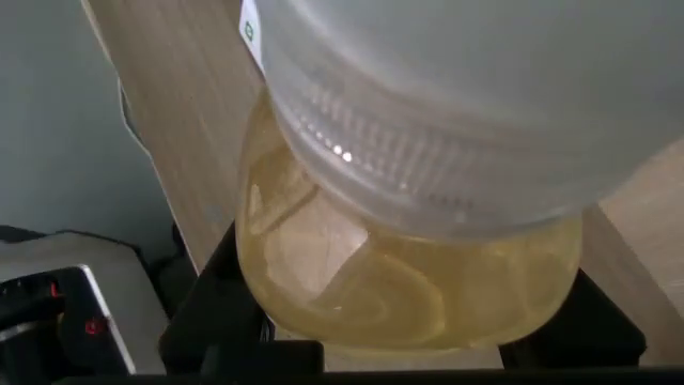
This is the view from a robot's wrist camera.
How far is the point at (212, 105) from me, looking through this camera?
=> roughly 37.3 cm
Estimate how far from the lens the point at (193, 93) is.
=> roughly 37.1 cm
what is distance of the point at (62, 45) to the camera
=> roughly 109.7 cm
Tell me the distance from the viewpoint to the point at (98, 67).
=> roughly 110.6 cm
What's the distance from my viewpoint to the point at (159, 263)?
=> roughly 92.1 cm
